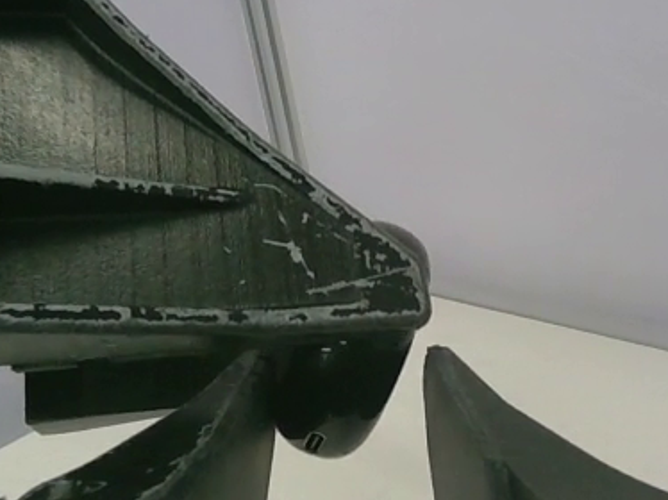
Camera distance of the spot at <306, 34>? [cm] Round it. Just the number.
Answer:
82
Which one is more in the foreground, the spot at <150, 318> or the spot at <576, 125>?
Answer:
spot at <150, 318>
Order the spot at <238, 343> and the spot at <618, 340> by distance to the camera: which is closest?
Answer:
spot at <238, 343>
